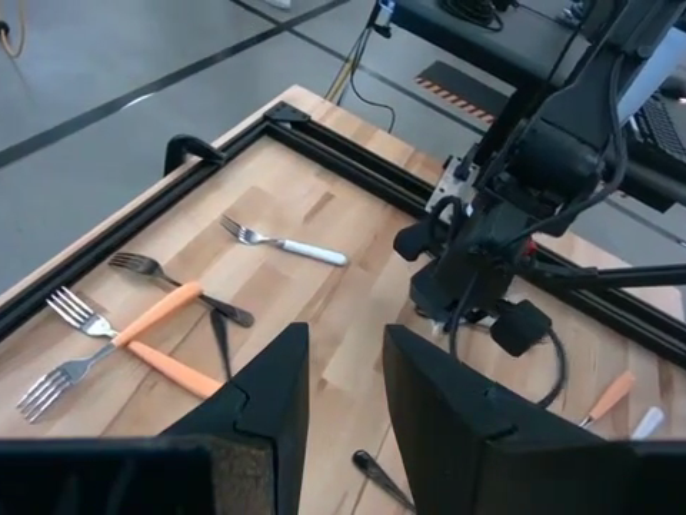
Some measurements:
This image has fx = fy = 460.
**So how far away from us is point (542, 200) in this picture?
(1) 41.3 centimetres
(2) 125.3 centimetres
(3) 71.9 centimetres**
(1)

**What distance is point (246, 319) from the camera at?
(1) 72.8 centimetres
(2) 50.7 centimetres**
(2)

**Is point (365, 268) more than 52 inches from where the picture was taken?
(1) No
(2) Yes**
(1)

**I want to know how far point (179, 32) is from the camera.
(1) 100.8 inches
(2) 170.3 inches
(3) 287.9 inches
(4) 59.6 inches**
(1)

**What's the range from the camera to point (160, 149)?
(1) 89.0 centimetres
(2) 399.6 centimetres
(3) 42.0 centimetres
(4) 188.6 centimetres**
(4)

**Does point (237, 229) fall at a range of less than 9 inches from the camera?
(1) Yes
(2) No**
(2)

